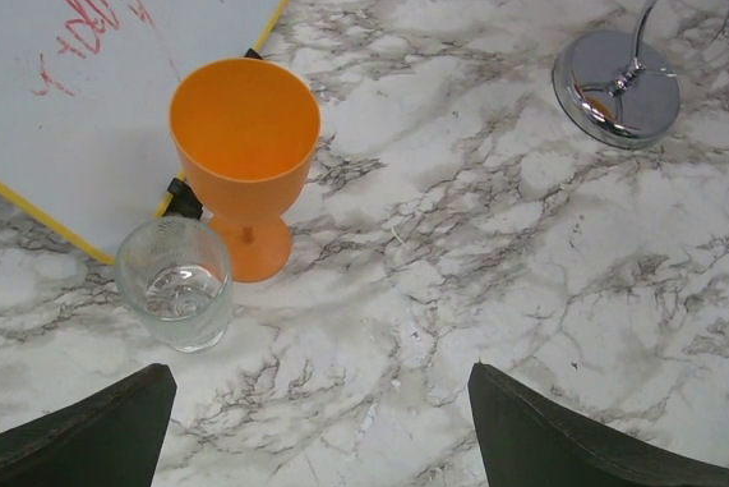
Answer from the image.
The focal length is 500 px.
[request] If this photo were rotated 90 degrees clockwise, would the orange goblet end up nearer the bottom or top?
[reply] Top
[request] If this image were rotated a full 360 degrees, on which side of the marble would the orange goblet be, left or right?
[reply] Left
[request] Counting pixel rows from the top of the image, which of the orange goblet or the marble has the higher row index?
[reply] The marble
